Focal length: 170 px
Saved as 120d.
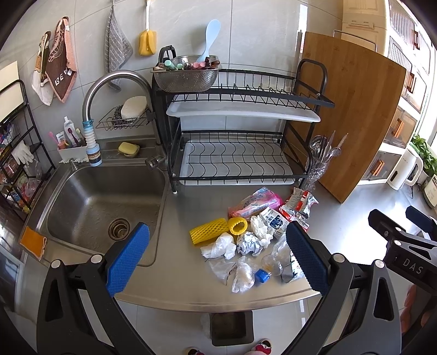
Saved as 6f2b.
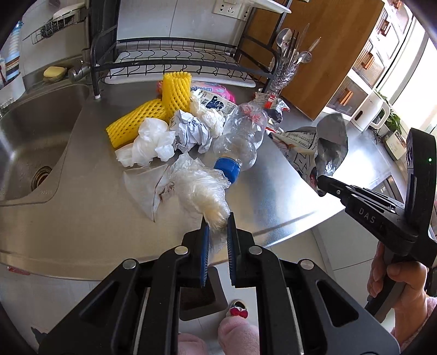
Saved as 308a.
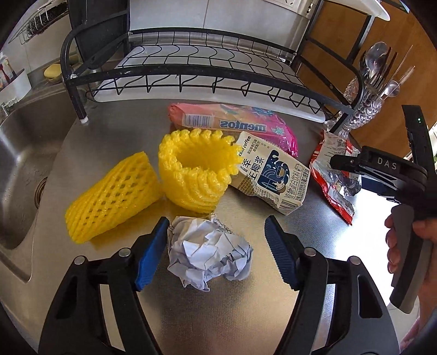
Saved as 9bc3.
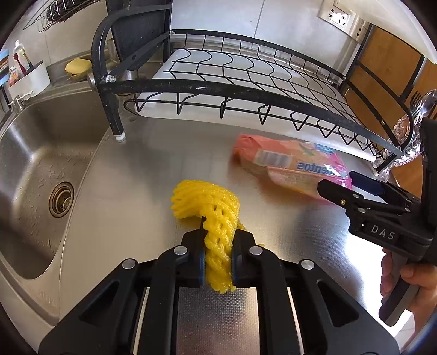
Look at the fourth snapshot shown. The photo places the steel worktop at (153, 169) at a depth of 6 inches.
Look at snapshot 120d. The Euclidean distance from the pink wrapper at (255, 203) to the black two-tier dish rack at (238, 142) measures 11 inches.
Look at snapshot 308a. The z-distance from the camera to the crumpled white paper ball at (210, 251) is 4 inches.
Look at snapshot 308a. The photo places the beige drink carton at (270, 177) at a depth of 6 inches.
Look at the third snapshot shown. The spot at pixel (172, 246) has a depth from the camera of 4 inches.
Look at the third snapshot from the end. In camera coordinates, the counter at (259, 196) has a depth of 9 inches.
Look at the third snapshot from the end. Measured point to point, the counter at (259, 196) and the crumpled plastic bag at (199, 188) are 5 inches apart.
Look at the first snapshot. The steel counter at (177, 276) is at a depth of 13 inches.
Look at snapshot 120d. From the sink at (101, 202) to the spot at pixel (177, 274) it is 26 inches.
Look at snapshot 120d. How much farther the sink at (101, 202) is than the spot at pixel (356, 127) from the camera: 14 inches.
